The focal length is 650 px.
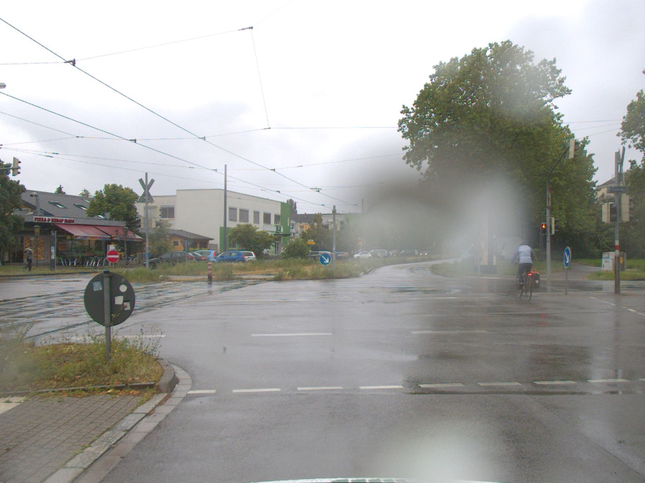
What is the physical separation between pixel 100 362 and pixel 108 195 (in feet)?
196

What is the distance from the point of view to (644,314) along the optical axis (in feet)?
48.6

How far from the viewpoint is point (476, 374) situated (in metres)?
7.97

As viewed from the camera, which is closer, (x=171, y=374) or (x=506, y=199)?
(x=171, y=374)

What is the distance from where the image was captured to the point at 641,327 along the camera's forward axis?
503 inches

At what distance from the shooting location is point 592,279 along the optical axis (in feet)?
108

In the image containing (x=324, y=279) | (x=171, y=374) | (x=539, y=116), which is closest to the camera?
(x=171, y=374)

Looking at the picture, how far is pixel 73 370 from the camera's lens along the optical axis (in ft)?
23.6

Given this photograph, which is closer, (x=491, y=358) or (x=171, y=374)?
(x=171, y=374)

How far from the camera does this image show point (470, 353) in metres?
9.51

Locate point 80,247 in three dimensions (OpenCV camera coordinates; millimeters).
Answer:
(-23634, 555, 64664)

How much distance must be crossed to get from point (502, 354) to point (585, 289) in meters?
14.0

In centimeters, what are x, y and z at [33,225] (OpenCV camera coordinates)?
(-2385, -124, 5474)

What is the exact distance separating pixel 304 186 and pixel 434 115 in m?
19.2

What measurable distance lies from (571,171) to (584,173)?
91 cm

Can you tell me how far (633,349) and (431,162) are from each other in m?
37.7

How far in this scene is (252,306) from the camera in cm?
1663

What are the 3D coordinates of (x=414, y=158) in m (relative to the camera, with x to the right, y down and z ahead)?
(6.98, -6.02, 49.30)

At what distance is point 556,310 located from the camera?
15488 millimetres

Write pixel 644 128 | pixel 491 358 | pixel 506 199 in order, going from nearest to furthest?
pixel 491 358
pixel 644 128
pixel 506 199

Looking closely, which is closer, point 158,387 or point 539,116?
point 158,387

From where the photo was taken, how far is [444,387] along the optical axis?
23.5ft

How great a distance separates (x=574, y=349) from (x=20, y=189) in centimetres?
4548
